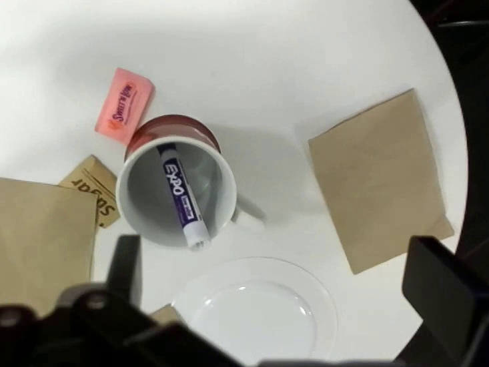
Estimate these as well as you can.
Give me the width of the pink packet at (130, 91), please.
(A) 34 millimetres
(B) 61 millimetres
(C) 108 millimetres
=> A
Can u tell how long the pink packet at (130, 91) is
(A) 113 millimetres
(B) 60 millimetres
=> B
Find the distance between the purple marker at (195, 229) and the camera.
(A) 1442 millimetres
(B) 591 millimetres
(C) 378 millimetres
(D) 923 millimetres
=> C
